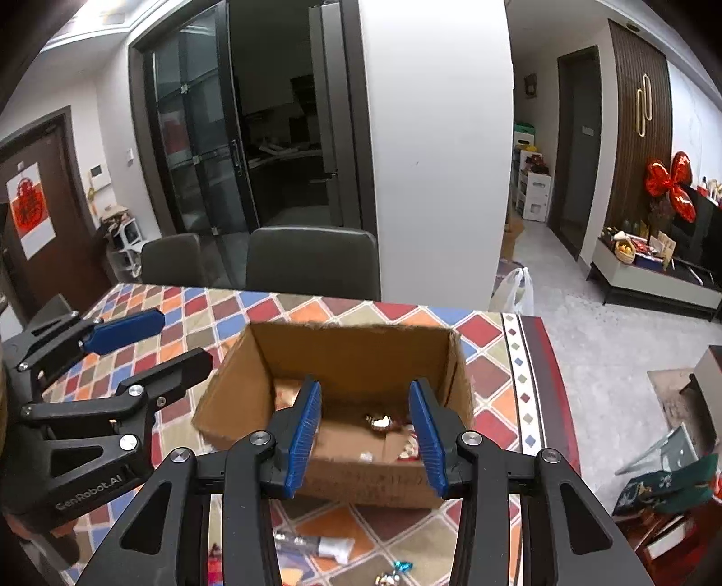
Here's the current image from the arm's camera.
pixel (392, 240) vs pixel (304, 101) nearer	Pixel (392, 240)
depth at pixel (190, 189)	1.4 meters
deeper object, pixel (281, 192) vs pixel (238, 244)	Pixel (281, 192)
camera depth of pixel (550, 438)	0.3 meters
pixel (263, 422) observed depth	0.3 meters
